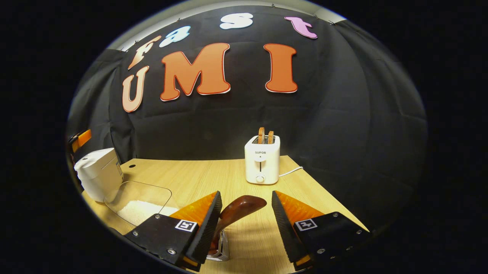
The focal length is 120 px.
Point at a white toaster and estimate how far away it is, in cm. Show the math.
Location: (261, 153)
Edge pixels: (244, 159), (278, 159)
Apparent span = 278 - 244 = 34 px
Real span: about 12.0 cm
Depth = focal length * real span / apparent span = 120 * 12.0 / 34 = 42.4 cm
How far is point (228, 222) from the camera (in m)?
0.122
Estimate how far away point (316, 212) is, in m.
0.079
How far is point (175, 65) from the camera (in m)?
0.444
